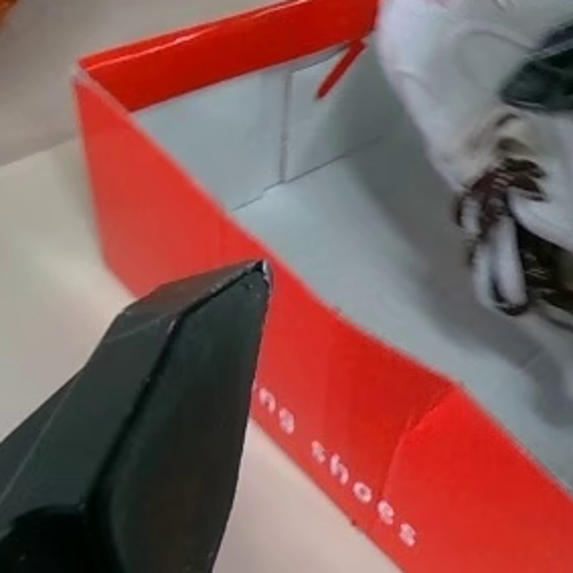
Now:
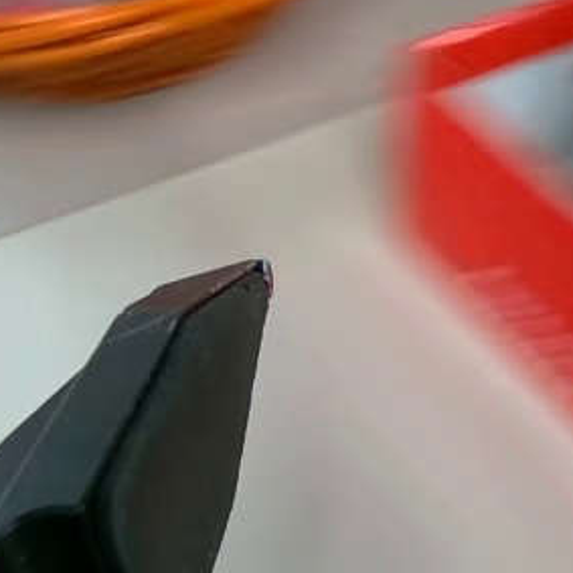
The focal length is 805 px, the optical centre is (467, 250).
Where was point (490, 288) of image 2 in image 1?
hidden
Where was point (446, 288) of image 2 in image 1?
hidden
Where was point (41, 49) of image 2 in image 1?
out of view
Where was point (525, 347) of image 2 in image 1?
hidden
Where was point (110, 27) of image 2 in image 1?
out of view
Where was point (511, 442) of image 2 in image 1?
hidden
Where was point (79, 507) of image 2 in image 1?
on the gripper
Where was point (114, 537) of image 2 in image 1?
on the gripper
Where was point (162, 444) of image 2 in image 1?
on the gripper
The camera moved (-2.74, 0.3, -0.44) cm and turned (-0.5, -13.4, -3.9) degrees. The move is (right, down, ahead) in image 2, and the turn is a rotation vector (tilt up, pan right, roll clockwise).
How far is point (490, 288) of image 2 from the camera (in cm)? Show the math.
In image 1: hidden, so can't triangulate
Estimated depth ≈ 23.9 cm
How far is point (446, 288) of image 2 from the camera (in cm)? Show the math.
In image 1: hidden, so can't triangulate
Estimated depth ≈ 26.1 cm
